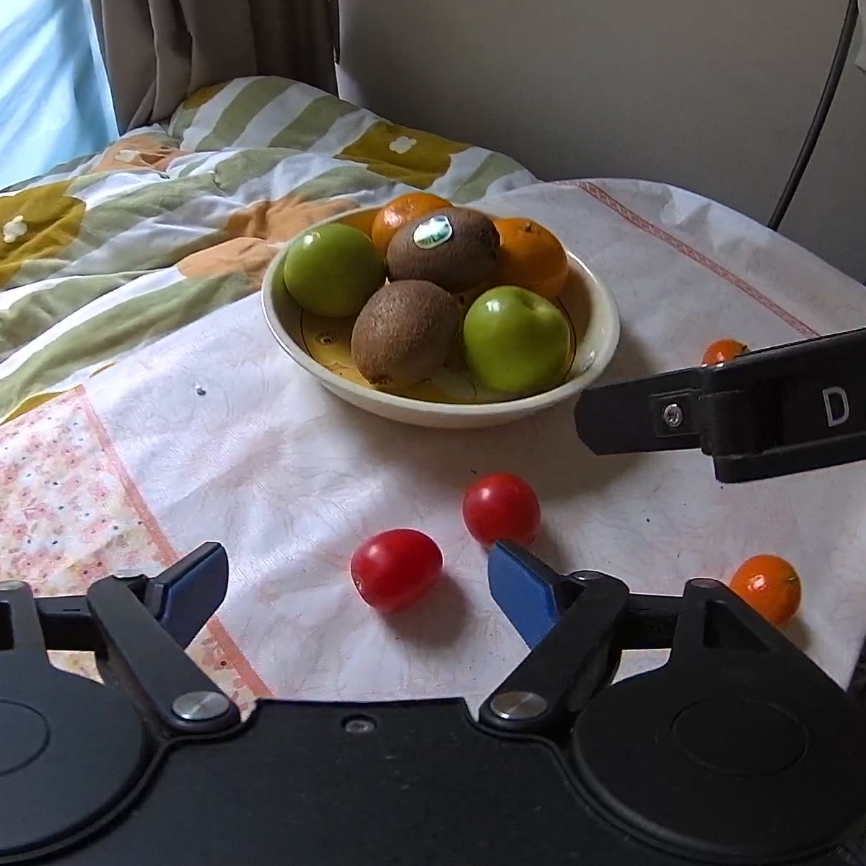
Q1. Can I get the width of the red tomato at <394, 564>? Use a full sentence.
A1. The width across the red tomato at <394, 564> works out to 3.4 cm.

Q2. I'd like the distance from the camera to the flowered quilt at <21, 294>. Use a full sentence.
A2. The flowered quilt is at a depth of 63.1 cm.

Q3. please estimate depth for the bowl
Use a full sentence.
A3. The z-distance from the camera to the bowl is 22.6 cm.

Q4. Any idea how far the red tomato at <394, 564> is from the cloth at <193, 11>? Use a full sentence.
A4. In the real scene, the red tomato at <394, 564> and the cloth at <193, 11> are separated by 121.1 cm, point to point.

